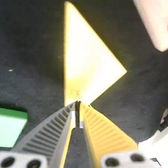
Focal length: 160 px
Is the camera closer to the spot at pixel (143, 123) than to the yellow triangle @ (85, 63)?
no

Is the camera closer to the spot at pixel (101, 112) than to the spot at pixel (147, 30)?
no

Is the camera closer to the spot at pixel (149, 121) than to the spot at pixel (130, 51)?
no

